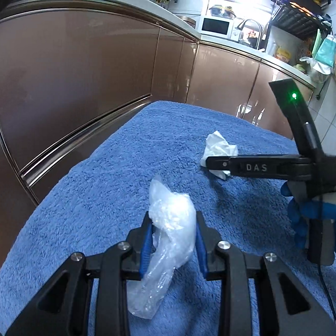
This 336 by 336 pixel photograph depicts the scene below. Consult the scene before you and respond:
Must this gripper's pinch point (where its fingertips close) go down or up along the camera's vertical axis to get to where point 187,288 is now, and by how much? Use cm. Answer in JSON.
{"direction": "down", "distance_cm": 6.5}

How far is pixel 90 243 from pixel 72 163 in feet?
0.964

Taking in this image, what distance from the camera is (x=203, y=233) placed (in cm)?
8.9

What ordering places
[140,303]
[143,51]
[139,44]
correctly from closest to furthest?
[140,303] → [139,44] → [143,51]

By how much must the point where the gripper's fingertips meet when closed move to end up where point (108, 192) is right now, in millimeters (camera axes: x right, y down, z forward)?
(-74, -11, 45)

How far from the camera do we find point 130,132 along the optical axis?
0.282m

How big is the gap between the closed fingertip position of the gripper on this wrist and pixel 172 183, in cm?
7.4

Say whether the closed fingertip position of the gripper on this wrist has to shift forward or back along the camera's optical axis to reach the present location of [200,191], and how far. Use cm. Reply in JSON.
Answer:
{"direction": "forward", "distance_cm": 6.7}

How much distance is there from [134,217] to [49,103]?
0.929 feet

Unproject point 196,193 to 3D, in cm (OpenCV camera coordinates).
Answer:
(3.5, 3.2, 19.2)

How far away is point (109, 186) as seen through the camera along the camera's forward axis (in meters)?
0.182

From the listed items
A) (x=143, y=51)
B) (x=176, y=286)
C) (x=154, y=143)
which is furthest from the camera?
(x=143, y=51)

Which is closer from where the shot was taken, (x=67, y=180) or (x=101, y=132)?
(x=67, y=180)

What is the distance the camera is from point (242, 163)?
0.143m

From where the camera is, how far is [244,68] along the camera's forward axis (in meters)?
0.845

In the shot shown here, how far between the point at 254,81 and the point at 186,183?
1.079m

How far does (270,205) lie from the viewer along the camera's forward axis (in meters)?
0.190

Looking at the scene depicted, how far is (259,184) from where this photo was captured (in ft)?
0.724

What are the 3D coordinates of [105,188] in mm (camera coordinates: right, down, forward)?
(-75, 24, 178)

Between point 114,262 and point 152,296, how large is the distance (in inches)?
1.72

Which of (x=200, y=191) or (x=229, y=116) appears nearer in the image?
(x=200, y=191)

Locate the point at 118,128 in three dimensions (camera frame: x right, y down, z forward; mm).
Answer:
(-164, -131, 490)

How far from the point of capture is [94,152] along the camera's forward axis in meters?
0.227

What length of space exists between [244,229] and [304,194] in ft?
0.261

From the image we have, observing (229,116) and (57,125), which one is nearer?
(57,125)

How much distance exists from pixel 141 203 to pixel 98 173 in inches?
2.93

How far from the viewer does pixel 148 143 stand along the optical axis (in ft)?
0.844
